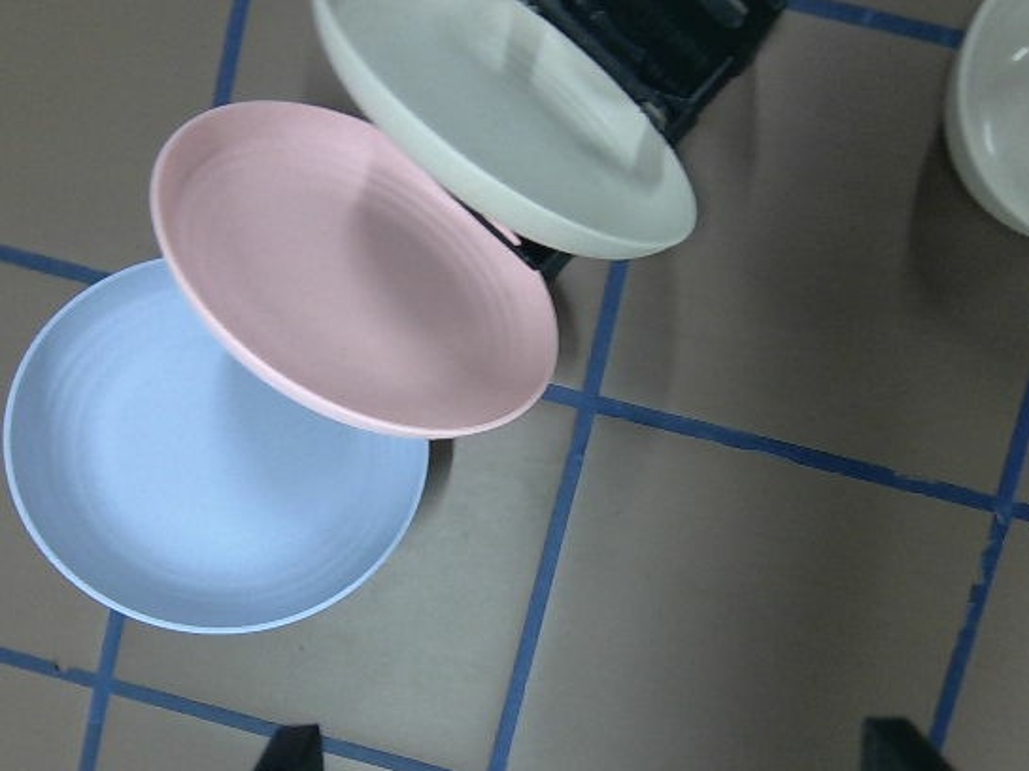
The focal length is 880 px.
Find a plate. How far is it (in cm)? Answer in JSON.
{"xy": [193, 497], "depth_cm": 45.9}
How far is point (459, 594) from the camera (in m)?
0.515
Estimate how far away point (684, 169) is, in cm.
48.8
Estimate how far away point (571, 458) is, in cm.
50.5
